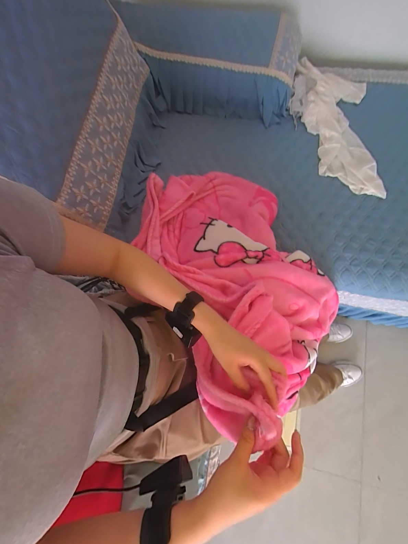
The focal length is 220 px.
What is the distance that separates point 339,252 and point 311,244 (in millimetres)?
88

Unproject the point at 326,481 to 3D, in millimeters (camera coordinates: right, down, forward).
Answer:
(460, 783, 824)

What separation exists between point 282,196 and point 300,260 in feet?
0.946

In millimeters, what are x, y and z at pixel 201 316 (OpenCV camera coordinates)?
(-3, 68, 338)

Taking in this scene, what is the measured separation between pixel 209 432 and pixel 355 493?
0.831 metres

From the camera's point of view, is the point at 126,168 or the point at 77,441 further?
the point at 126,168

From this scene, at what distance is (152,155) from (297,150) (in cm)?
54.0

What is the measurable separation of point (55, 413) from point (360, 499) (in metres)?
1.186

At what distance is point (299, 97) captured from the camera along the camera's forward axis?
0.843 m

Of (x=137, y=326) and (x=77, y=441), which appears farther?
(x=137, y=326)

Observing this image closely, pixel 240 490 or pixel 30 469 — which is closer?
pixel 30 469

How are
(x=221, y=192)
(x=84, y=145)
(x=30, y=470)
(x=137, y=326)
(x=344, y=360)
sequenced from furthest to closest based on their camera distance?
1. (x=344, y=360)
2. (x=221, y=192)
3. (x=84, y=145)
4. (x=137, y=326)
5. (x=30, y=470)

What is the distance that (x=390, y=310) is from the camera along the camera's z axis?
79.7cm

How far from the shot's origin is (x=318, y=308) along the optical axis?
55.9cm

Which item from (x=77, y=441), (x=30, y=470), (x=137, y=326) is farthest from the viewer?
(x=137, y=326)

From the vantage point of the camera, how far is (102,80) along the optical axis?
680 mm

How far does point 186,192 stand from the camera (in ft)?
2.289

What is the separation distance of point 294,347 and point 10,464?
498mm

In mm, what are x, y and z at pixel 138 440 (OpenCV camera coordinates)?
(-115, 294, 384)

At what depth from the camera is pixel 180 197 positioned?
2.309 feet

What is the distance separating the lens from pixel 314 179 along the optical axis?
79.1 centimetres

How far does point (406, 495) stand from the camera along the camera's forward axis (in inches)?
32.03

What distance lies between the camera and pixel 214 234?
604 mm
